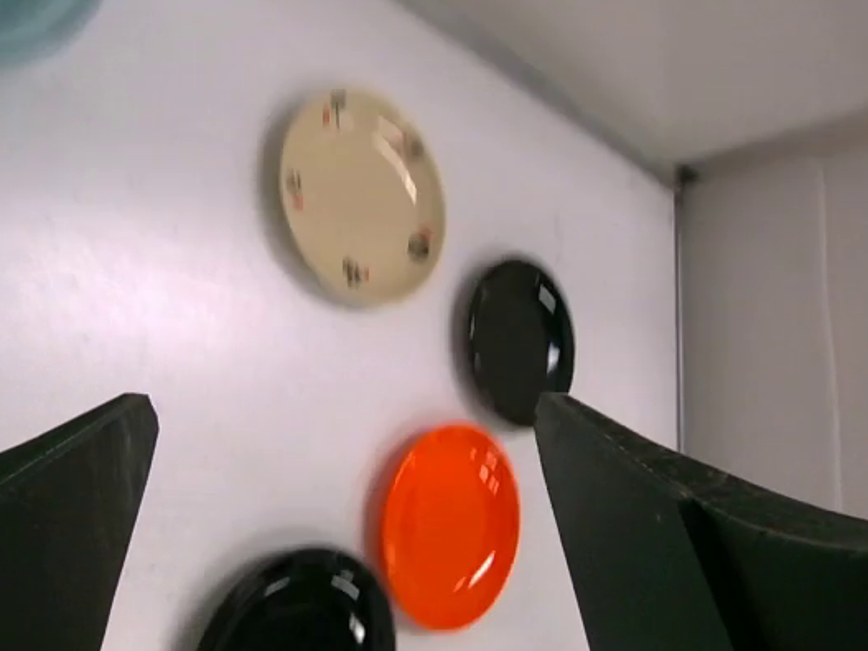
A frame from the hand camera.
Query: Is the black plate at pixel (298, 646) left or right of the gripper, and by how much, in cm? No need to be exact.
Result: Left: 4cm.
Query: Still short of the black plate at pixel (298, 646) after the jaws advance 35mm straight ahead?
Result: No.
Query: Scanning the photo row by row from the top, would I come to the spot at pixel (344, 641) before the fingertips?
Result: No.
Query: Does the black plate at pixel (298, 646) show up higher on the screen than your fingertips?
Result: No.
